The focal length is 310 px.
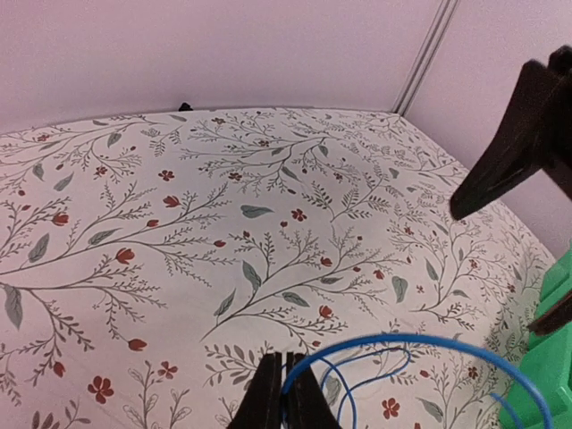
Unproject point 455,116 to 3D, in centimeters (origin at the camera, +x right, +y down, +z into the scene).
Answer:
(41.5, -22.6, 63.2)

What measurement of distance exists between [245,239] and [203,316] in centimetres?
8.4

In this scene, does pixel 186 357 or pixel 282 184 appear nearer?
pixel 186 357

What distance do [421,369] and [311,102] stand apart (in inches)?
19.94

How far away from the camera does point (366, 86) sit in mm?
630

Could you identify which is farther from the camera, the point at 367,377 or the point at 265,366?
the point at 367,377

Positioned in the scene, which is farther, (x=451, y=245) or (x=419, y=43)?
(x=419, y=43)

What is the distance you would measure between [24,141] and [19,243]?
0.533ft

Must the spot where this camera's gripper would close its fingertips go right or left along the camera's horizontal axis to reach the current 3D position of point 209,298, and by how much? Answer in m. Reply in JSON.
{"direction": "left", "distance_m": 0.054}

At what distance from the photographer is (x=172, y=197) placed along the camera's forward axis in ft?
0.909

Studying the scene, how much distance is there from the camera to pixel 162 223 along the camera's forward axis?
0.251 meters

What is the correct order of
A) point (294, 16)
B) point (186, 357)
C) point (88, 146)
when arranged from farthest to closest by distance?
point (294, 16)
point (88, 146)
point (186, 357)

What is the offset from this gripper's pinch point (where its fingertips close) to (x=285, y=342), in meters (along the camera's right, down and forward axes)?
(0.001, 0.043, 0.111)

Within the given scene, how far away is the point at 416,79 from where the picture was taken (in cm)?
67.8

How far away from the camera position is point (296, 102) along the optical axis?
559mm

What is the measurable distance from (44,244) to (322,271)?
240 mm

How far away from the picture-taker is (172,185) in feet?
0.949

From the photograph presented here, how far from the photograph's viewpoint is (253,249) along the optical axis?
0.854ft

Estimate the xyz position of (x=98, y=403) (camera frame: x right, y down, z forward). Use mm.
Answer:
(-110, 115, 134)

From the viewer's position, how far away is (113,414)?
0.133m

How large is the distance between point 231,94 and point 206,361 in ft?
1.351

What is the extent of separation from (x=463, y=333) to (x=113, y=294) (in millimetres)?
314

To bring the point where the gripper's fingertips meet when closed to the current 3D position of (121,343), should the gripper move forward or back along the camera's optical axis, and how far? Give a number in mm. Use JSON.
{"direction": "forward", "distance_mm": 73}

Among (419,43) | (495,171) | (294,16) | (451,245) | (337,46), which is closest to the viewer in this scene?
(495,171)

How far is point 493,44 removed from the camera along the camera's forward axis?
50.3 cm

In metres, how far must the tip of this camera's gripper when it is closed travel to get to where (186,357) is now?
0.113

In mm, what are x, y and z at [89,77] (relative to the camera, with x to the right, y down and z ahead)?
(-253, -175, 319)
